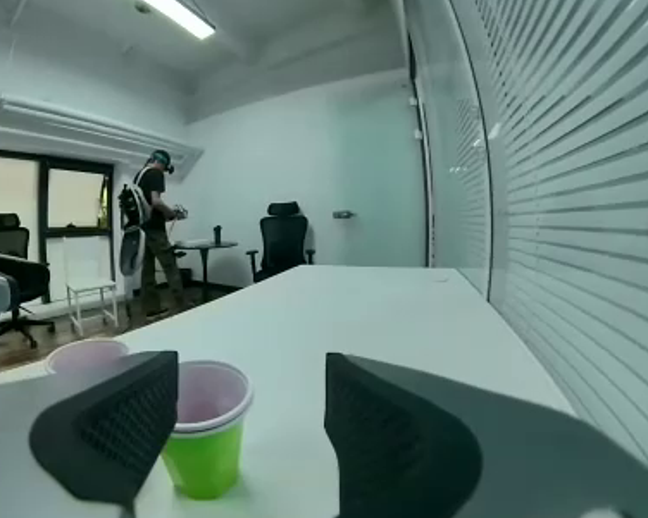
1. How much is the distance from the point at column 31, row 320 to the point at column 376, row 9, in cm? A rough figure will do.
497 cm
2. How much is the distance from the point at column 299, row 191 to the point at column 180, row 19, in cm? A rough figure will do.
217 cm
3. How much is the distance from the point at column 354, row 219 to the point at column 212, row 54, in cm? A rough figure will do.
305 cm
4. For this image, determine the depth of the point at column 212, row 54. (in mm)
2791 mm
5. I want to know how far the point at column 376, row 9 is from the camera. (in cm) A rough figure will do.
236 cm
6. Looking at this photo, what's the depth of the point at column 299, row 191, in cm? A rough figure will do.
292 cm
